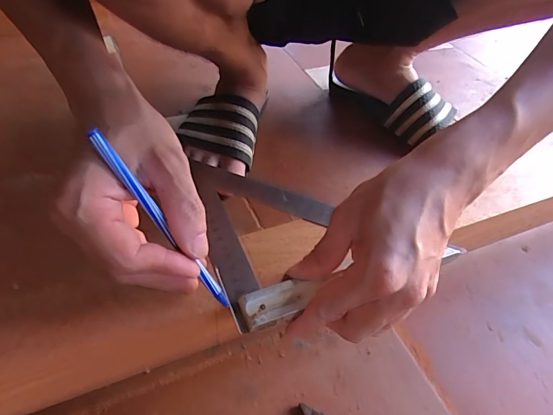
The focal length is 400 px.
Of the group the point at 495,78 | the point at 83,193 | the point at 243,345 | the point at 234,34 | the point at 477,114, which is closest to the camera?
the point at 83,193

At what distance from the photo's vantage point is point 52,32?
0.924 feet

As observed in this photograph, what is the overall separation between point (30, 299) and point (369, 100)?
538 millimetres

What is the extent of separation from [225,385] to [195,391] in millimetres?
25

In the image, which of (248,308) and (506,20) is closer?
(248,308)

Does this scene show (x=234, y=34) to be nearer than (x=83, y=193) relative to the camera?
No

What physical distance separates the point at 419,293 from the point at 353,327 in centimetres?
4.9

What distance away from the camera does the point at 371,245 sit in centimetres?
23.6

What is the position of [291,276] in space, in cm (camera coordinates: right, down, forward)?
(1.0, 4.9, 28.4)

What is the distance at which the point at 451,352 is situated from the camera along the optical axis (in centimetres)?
37.0

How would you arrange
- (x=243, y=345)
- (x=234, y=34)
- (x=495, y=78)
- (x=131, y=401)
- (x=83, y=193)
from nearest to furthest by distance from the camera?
(x=83, y=193) → (x=131, y=401) → (x=243, y=345) → (x=234, y=34) → (x=495, y=78)

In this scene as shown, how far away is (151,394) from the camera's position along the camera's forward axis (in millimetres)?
330

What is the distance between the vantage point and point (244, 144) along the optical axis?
1.611ft

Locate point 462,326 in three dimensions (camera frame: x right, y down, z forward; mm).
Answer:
(183, 117, 390)

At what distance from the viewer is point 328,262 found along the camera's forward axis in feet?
0.89

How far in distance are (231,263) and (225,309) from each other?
3.6 centimetres

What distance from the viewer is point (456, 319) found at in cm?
39.4

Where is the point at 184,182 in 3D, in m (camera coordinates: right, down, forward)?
(-0.056, -0.016, 0.243)

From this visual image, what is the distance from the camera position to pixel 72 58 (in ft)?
0.87

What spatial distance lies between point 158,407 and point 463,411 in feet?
0.84

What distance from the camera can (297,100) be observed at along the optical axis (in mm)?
662

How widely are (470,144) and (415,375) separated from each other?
0.22 meters

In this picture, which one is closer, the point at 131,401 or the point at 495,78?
the point at 131,401
